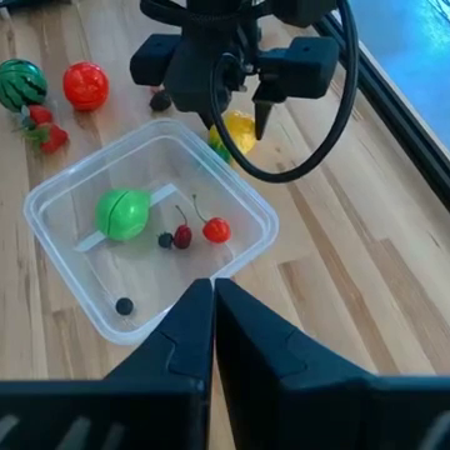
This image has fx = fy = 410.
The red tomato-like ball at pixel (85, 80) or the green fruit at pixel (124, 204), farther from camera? the red tomato-like ball
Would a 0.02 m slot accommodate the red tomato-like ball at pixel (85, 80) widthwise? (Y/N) N
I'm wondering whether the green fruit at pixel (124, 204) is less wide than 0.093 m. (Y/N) Y
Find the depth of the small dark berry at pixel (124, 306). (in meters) roughly 0.365 m
